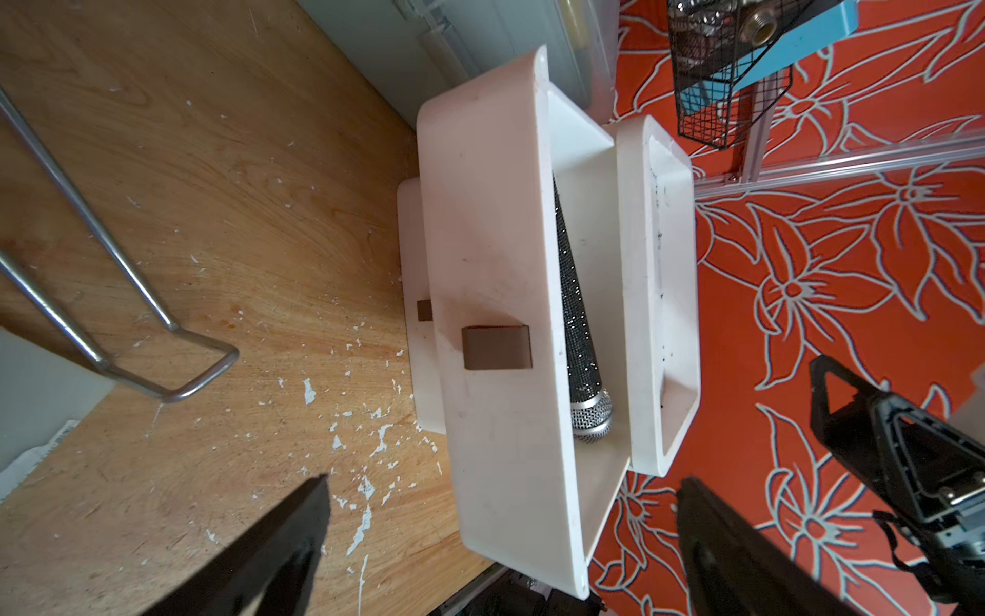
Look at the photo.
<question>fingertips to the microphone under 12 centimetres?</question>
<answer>no</answer>
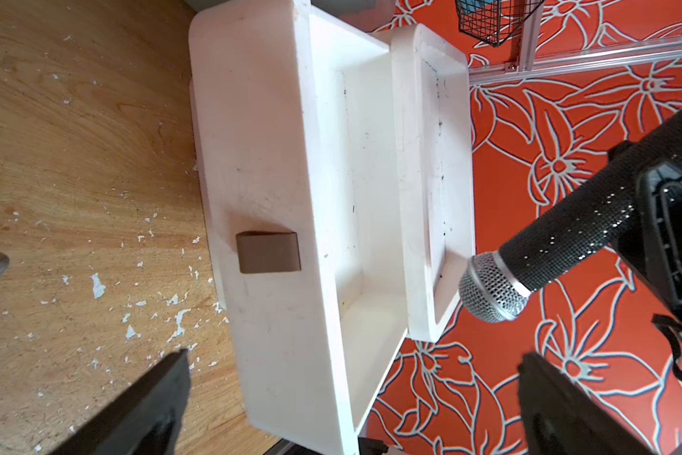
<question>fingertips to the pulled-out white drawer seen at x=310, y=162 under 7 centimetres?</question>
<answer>no</answer>
